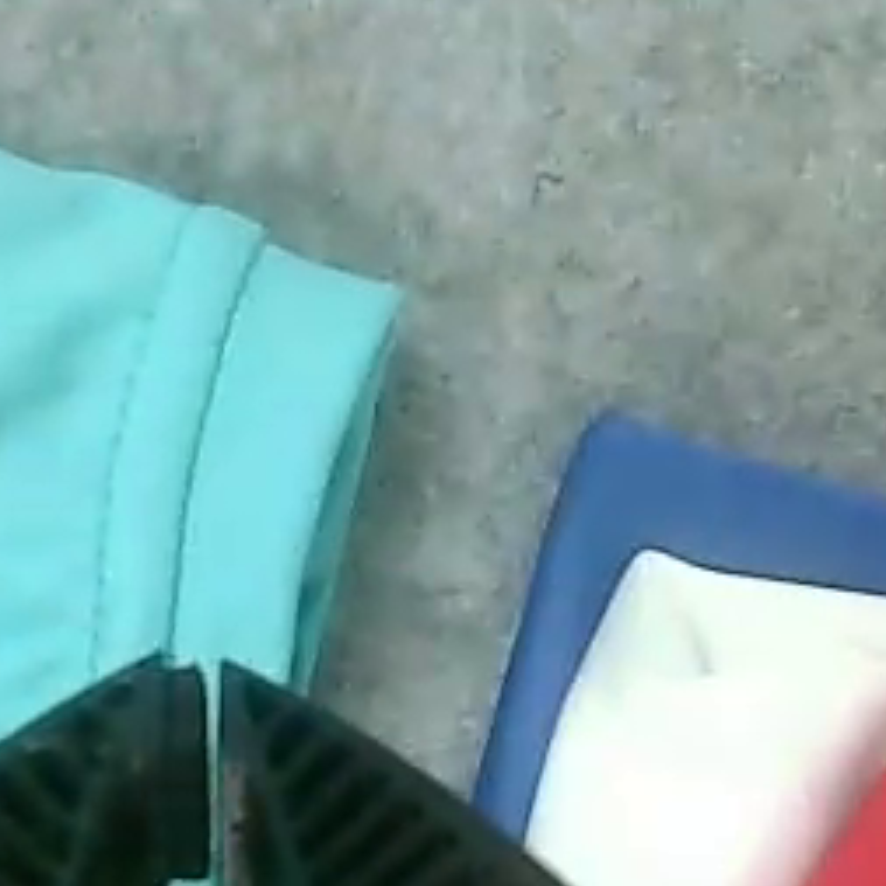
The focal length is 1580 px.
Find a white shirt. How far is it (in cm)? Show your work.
Pixel: (709, 730)
Edges: (600, 624), (850, 809)
Size in pixels = √((850 - 600)² + (809 - 624)²) = 311 px
True size ≈ 3.2 cm
Distance from the camera = focal length × true size / size in pixels = 1580 × 3.2 / 311 = 16.3 cm
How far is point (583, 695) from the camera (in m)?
0.173
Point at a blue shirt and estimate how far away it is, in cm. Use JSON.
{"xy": [586, 555], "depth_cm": 17.9}
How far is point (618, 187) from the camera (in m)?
0.178
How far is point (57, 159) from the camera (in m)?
0.174
